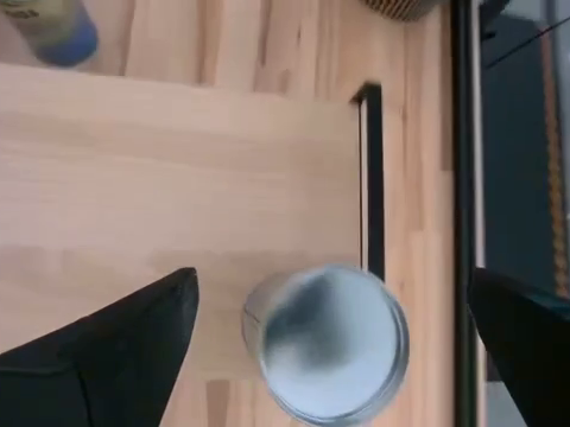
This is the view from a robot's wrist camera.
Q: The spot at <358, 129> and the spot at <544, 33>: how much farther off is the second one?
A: approximately 52.3 inches
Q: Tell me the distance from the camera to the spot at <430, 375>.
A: approximately 16.7 inches
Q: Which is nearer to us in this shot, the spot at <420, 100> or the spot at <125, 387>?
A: the spot at <125, 387>
